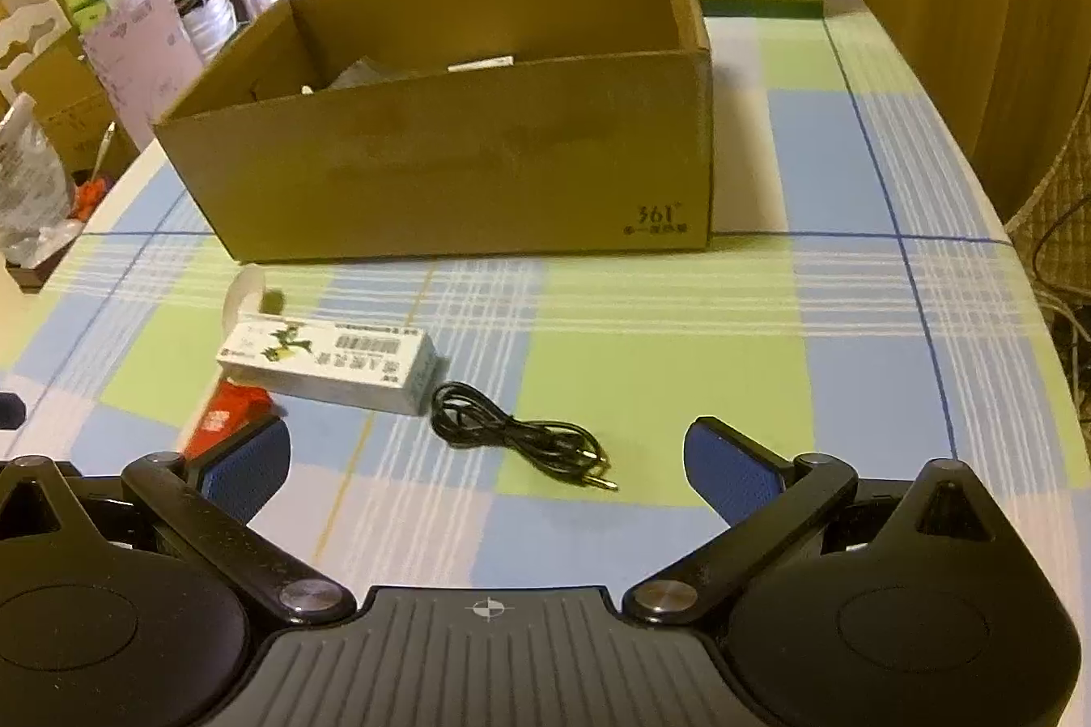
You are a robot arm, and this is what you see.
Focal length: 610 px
The white carton near (356, 364): how wide? Measure in m. No need to be exact. Answer in a sentence.
=> Measured across, the white carton near (356, 364) comes to 0.04 metres.
From this vantage point, how far off is the brown cardboard box near (585, 145)? Measure in m. No need to be exact. Answer in a sentence.
=> The brown cardboard box near (585, 145) sits 0.30 metres from the camera.
How far does the white carton near (356, 364) sit from the brown cardboard box near (585, 145)? Measure in m. No need to be exact. Answer in a sentence.
=> The 3D distance between the brown cardboard box near (585, 145) and the white carton near (356, 364) comes to 0.16 metres.
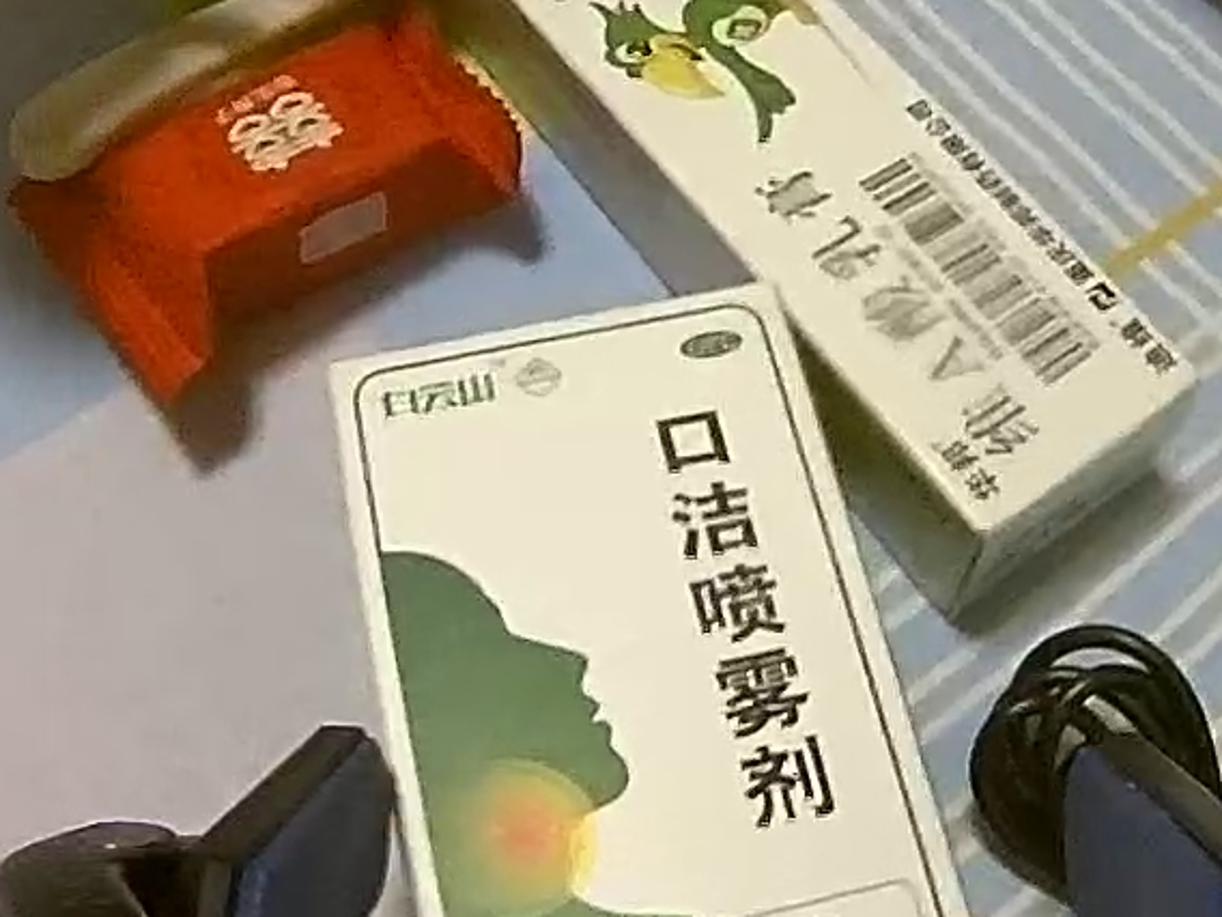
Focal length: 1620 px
From this vantage point, how far off is the red sachet? Measure in m. No need to be exact. Answer in a sentence.
=> The red sachet sits 0.21 metres from the camera.
How far does the white carton near (674, 57) sit from the red sachet near (278, 184)? Measure in m. No need to be exact. Answer in a sentence.
=> The 3D distance between the red sachet near (278, 184) and the white carton near (674, 57) comes to 0.06 metres.
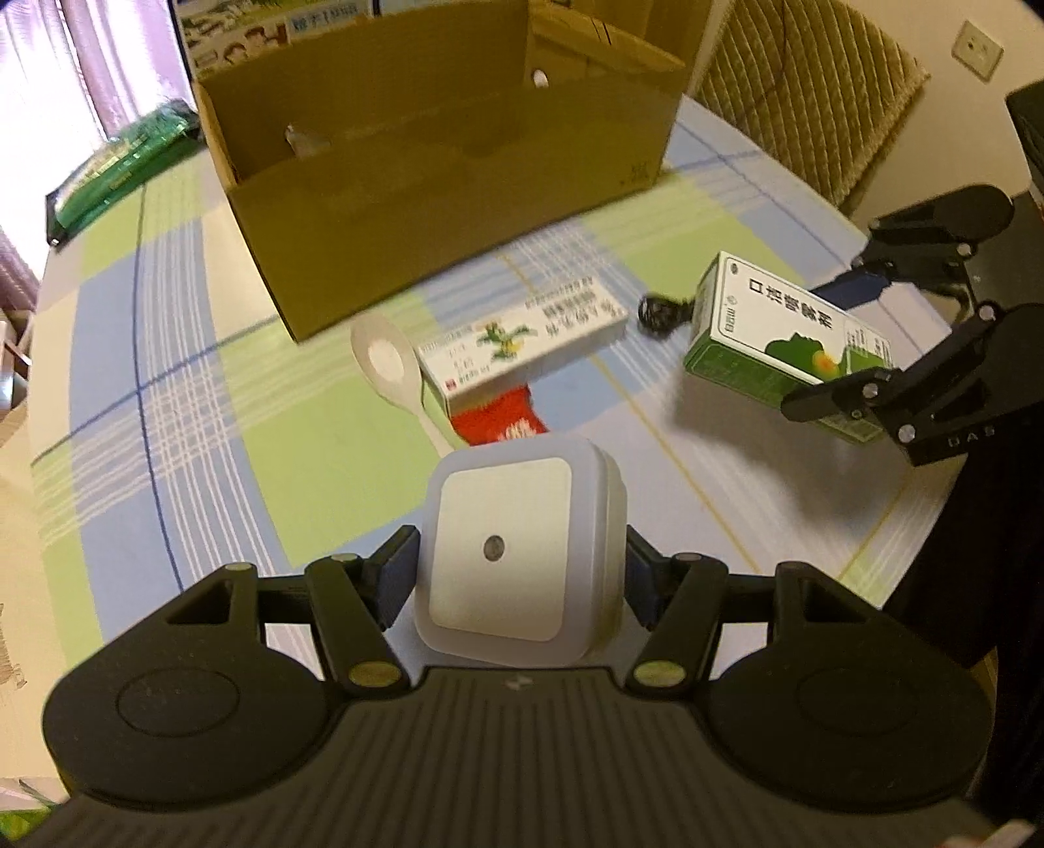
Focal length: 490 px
From this vantage point, how far off is the red snack packet near (506, 419)? Measure in m. No need to be exact. Answer in a sentence.
=> The red snack packet near (506, 419) sits 0.26 metres from the camera.
How far does the green-and-white oral spray carton near (767, 336) sit from the small white box near (480, 360)? Measure in m. No need to be exact. Answer in a sentence.
=> The 3D distance between the small white box near (480, 360) and the green-and-white oral spray carton near (767, 336) comes to 0.15 metres.
